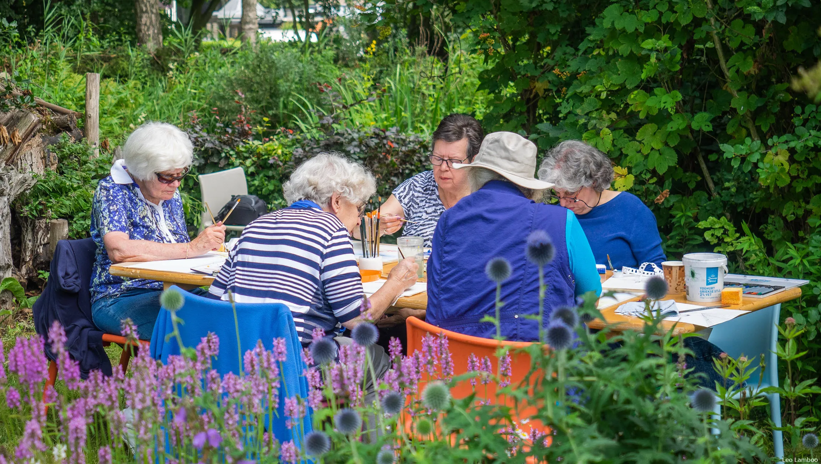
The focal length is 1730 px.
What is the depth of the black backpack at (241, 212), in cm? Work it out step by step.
Edge pixels: (218, 213), (267, 213)
Physical size: about 19.1 cm
Size in pixels = 267 - 218 = 49 px
Distance = focal length * physical size / size in pixels = 1730 * 19.1 / 49 = 674.3 cm
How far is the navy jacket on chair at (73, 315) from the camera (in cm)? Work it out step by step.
Edge pixels: (63, 239), (81, 378)
Physical size: about 37.5 cm
Size in pixels = sqrt((81 - 63)^2 + (378 - 239)^2) = 140 px
Distance = focal length * physical size / size in pixels = 1730 * 37.5 / 140 = 463.4 cm
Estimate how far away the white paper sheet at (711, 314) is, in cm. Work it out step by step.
Edge pixels: (674, 302), (749, 311)
Physical size: about 17.7 cm
Size in pixels = sqrt((749 - 674)^2 + (311 - 302)^2) = 76 px
Distance = focal length * physical size / size in pixels = 1730 * 17.7 / 76 = 402.9 cm
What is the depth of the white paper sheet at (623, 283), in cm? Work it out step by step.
Edge pixels: (602, 283), (645, 284)
Physical size: about 11.0 cm
Size in pixels = sqrt((645 - 602)^2 + (284 - 283)^2) = 43 px
Distance = focal length * physical size / size in pixels = 1730 * 11.0 / 43 = 442.6 cm
